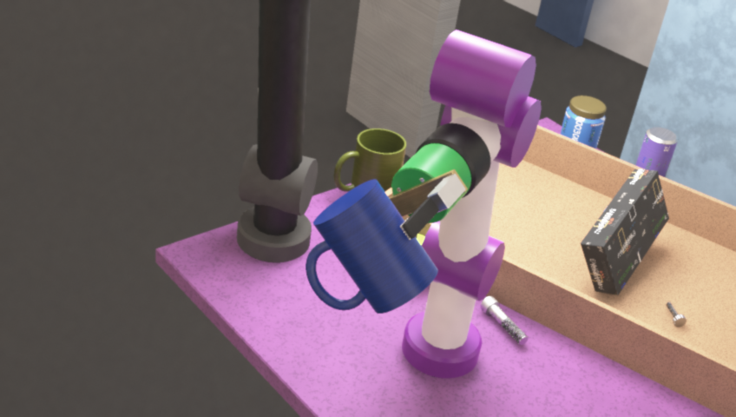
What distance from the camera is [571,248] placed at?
1.579 m

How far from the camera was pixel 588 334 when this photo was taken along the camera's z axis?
1.378 metres

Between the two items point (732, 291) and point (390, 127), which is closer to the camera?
point (732, 291)

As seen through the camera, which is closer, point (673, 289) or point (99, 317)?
point (673, 289)

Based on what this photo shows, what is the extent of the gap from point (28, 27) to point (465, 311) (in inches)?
130.36

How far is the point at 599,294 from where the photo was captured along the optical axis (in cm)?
148.8

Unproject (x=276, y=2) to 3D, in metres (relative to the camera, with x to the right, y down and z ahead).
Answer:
(-0.111, -0.250, 1.206)

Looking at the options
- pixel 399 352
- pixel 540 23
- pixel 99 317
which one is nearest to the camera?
pixel 399 352

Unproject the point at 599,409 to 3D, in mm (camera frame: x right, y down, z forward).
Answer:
(300, 261, 1289)

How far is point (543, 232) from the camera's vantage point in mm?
1608

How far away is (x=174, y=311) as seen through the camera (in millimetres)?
2755

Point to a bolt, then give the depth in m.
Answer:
(678,318), 1.437 m

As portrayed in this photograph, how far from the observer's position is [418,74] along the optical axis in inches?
134.98

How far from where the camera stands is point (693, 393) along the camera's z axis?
1.320 m

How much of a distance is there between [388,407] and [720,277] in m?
0.635

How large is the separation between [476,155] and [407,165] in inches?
2.98

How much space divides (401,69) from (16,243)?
141.6 centimetres

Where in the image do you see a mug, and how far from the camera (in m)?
(372,160), 1.547 m

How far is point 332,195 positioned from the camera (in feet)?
5.334
